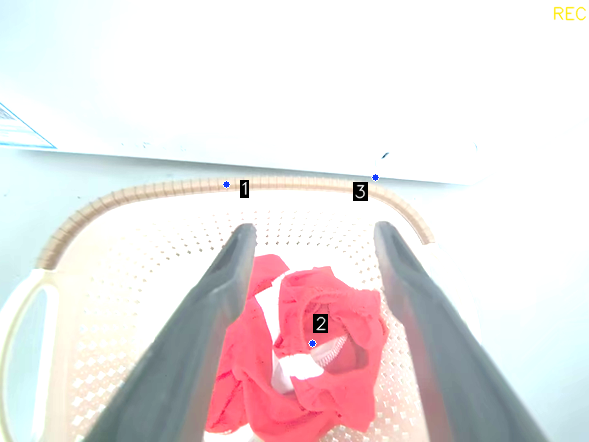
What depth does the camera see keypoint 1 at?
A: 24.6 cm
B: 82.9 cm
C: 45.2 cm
A
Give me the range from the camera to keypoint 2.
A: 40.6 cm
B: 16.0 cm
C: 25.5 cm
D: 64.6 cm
C
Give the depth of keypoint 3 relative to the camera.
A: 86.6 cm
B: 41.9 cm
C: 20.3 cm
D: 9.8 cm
B
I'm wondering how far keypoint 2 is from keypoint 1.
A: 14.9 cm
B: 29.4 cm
A
